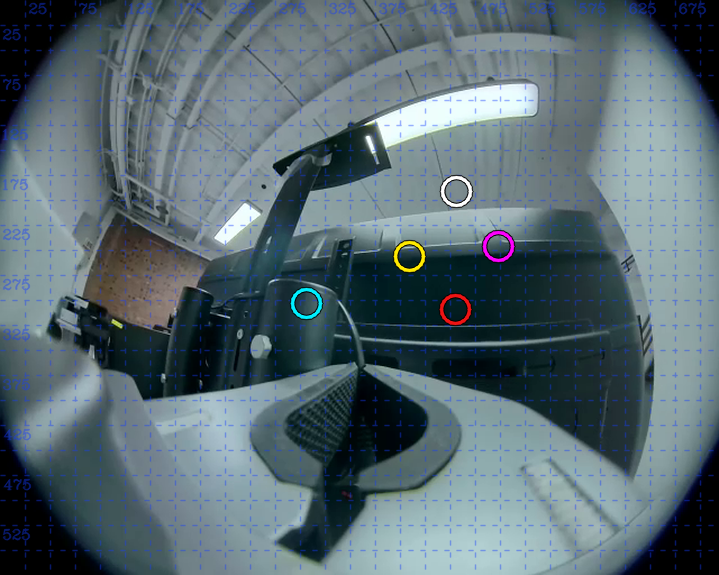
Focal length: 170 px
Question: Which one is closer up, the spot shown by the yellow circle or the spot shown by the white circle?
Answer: The spot shown by the yellow circle, by the look of it.

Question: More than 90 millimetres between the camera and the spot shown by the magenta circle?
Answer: Yes

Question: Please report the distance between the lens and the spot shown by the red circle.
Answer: Roughly 191 millimetres.

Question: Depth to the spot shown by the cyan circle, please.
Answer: Depth: 96 millimetres.

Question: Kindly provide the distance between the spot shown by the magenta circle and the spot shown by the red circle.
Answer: roughly 116 millimetres

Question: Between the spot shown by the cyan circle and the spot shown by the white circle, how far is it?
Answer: I'd say 1861 millimetres.

